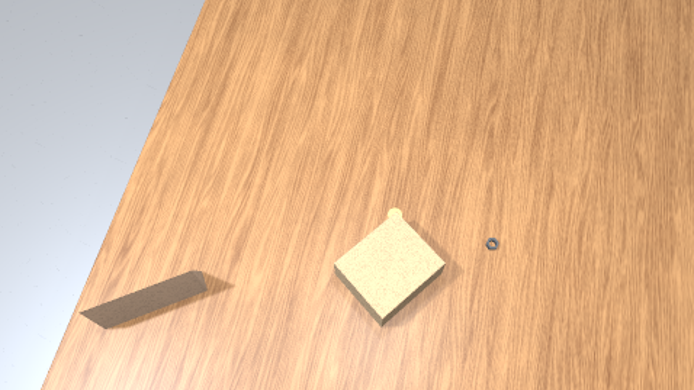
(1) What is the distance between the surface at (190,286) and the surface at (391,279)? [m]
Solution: 0.270
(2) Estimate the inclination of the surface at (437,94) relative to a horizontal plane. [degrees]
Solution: 0
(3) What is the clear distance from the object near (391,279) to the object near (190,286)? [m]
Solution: 0.181
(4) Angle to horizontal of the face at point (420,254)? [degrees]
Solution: 0
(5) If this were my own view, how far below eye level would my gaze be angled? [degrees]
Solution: 67
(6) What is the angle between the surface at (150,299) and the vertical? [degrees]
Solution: 0
